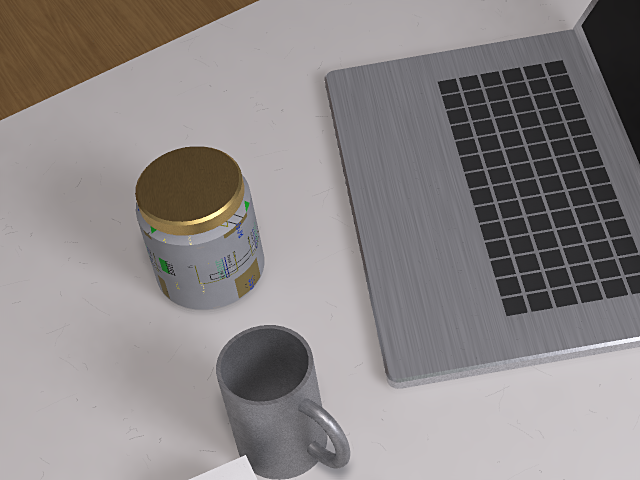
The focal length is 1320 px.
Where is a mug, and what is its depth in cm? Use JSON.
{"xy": [282, 422], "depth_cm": 87.1}
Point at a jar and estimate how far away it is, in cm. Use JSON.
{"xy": [199, 227], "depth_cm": 95.7}
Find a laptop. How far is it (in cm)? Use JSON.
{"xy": [498, 198], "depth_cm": 105.6}
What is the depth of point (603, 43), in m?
1.13
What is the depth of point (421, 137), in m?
1.11
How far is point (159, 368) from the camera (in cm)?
99.8
